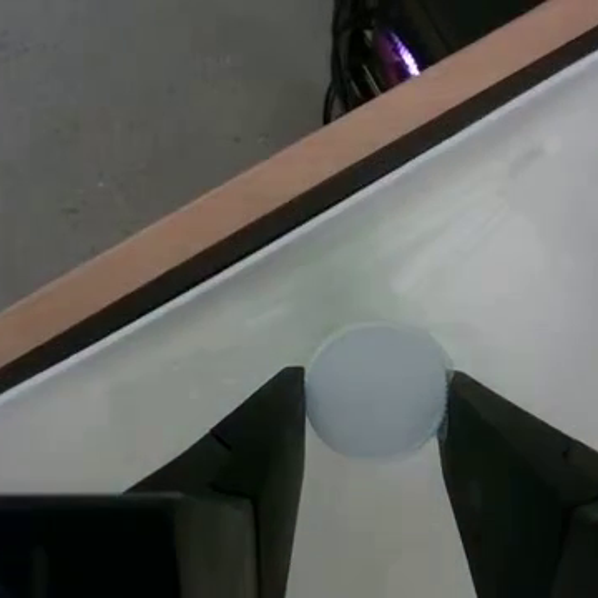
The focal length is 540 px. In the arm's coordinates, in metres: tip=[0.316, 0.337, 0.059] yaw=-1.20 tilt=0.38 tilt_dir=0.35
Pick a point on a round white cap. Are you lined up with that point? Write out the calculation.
Round white cap: pixel (371, 387)
Going straight down, the gripper lands at: (376, 398)
Gap right in the image ≈ -0.002 m
Gap up in the image ≈ 0.004 m
Image right, in the arm's axes = (cos(yaw), sin(yaw)) = (cos(-1.20), sin(-1.20)) = (0.362, -0.932)
Image up, in the arm's axes = (-sin(yaw), cos(yaw)) = (0.932, 0.362)
Move = gap right * image right + gap up * image up = -0.002 * (0.362, -0.932) + 0.004 * (0.932, 0.362) = (0.003, 0.003) m
New position = tip + move = (0.316, 0.337) + (0.003, 0.003) = (0.319, 0.340) m
Length of the move = sqrt(0.003^2 + 0.003^2) = 0.004 m
Lined up (within 0.02 m)? 0.004 < 0.02, so yes
